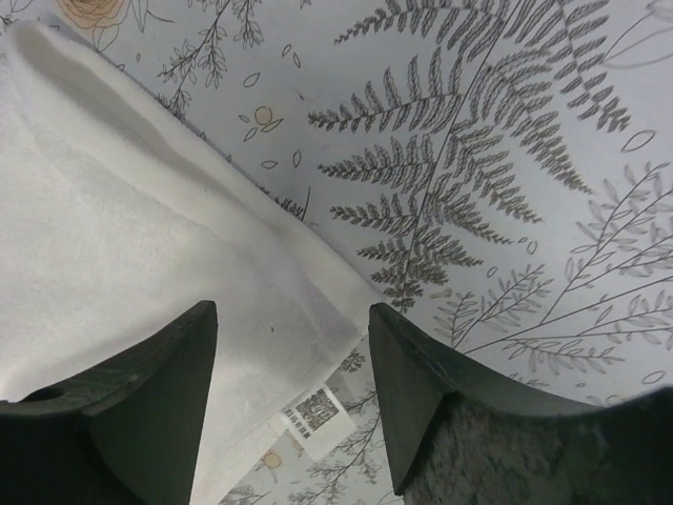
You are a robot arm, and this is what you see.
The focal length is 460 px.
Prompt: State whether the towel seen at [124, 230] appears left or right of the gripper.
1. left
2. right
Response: 1

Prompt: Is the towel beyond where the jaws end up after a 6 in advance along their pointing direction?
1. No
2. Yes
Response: 1

